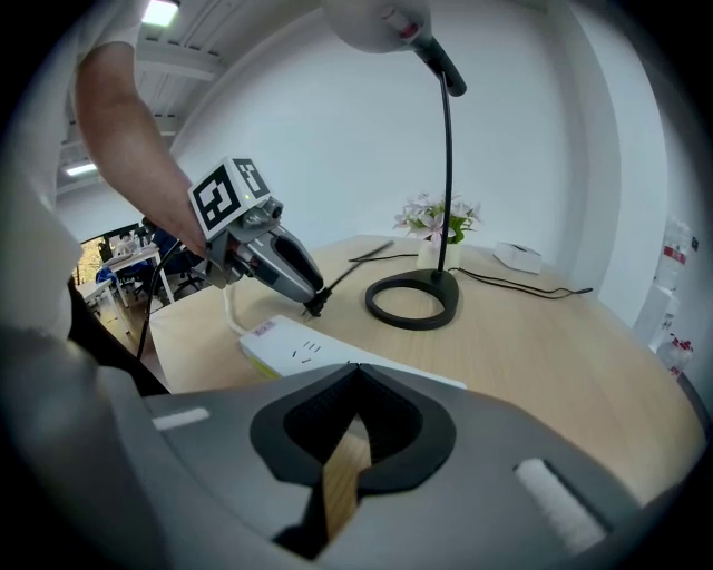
Find the plug. Give the pixel, then the depth in m. Answer: (320, 303), 0.21 m
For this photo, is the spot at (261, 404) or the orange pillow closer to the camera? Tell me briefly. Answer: I don't see an orange pillow.
Where along the depth axis is the spot at (400, 139), counting from the camera? Report lengths in m. A rough figure will do. Tell me briefly. Answer: It's roughly 0.64 m from the lens.
Where in the image do you see the white power strip, and how far from the camera (in m)? Answer: (293, 346), 0.14 m
